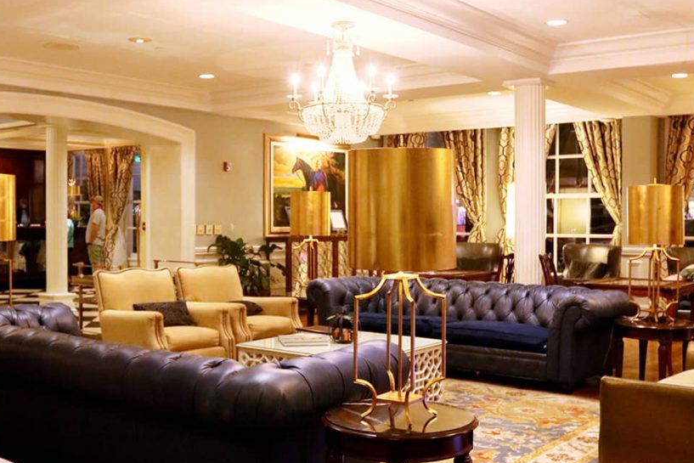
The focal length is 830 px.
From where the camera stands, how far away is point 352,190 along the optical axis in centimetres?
296

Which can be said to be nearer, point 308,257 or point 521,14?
point 521,14

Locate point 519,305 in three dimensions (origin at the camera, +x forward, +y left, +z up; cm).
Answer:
(698, -145, -62)

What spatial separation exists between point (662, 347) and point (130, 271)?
13.8 ft

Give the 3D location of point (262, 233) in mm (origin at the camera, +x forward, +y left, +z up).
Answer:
(11326, 1139, -23)

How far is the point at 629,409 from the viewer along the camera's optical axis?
12.5 ft

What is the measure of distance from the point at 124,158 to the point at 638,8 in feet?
33.8

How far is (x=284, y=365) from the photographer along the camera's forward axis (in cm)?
344

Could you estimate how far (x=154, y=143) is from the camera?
10345mm

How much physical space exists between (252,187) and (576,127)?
4.58m

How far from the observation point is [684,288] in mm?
7865

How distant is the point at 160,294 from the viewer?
7.04 metres

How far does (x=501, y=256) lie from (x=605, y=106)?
8.14 ft

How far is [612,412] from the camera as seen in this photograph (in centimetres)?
385

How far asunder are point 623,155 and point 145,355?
29.1 feet

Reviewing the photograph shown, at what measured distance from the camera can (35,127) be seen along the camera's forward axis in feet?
40.6

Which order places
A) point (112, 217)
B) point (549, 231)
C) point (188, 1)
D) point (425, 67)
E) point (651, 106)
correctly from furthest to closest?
point (112, 217) > point (549, 231) > point (651, 106) > point (425, 67) > point (188, 1)

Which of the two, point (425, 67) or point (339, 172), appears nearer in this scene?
point (425, 67)

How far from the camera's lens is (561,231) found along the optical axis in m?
12.0

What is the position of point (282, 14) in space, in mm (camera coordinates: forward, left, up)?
(5598, 432, 1458)

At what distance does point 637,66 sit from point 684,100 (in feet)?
11.7

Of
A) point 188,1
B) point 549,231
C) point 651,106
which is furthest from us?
point 549,231

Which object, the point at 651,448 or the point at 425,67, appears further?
the point at 425,67
